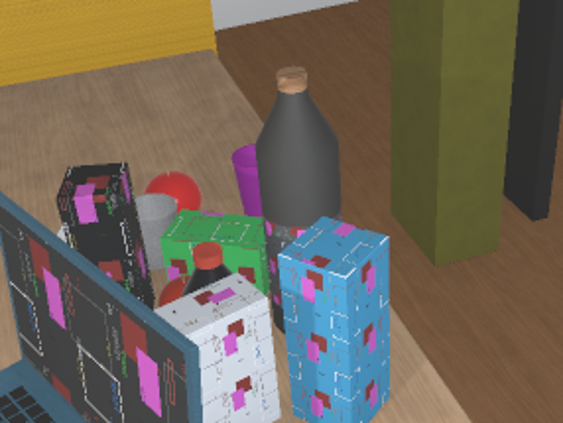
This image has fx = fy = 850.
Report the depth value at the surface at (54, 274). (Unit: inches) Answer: 31.7 in
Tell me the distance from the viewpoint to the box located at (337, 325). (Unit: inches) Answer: 30.1 in
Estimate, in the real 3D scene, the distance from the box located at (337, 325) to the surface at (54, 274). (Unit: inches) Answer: 10.7 in
